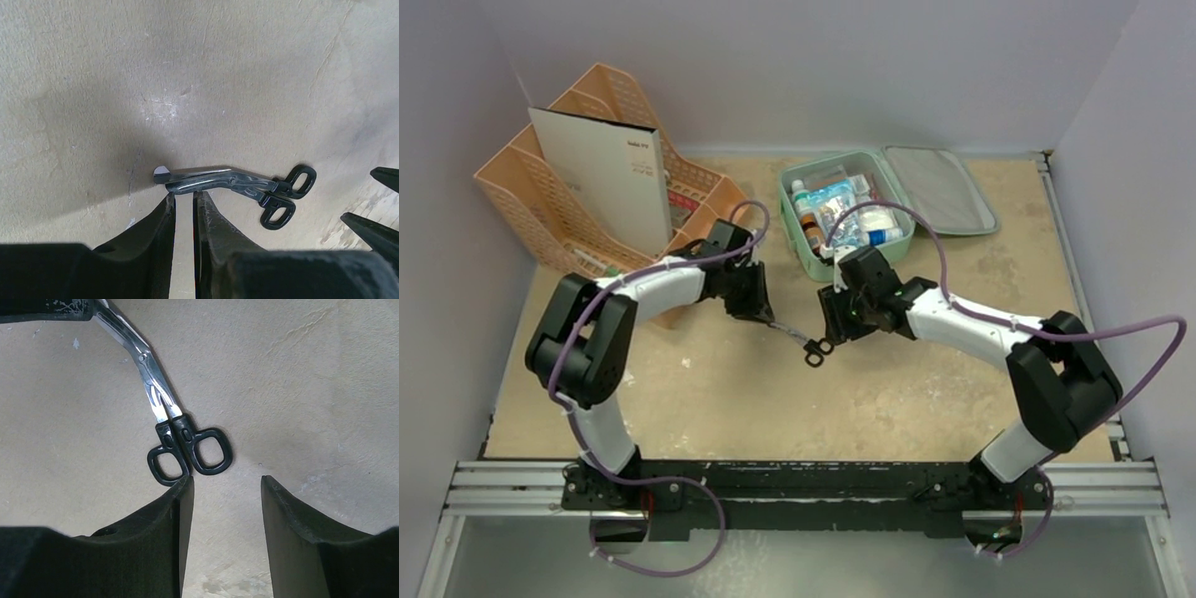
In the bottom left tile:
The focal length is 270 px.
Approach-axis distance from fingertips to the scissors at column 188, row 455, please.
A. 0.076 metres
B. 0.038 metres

B

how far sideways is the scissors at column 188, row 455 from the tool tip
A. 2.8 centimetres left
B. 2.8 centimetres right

A

